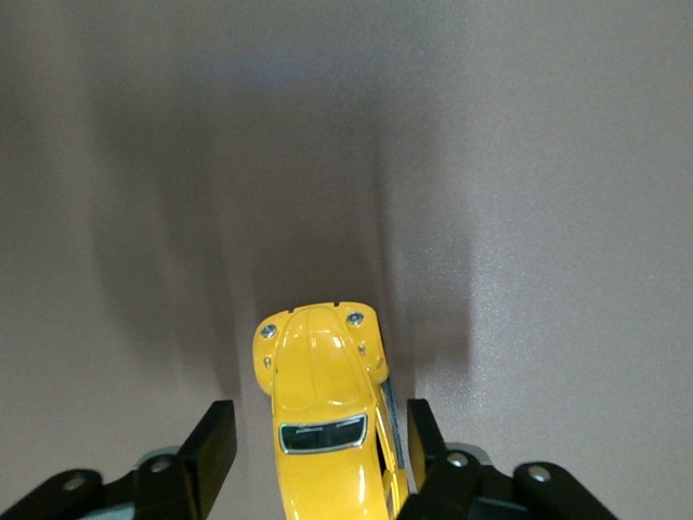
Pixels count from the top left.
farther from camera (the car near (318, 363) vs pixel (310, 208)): pixel (310, 208)
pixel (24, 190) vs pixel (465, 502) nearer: pixel (465, 502)
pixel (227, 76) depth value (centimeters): 15
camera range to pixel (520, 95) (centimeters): 14
